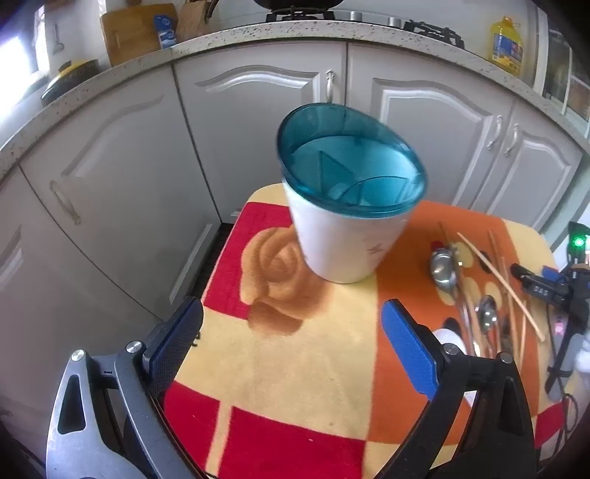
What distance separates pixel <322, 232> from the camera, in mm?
It's about 167mm away.
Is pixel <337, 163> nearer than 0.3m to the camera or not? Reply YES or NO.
YES
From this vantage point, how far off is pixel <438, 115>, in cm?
It's roughly 39.7cm from the lens.
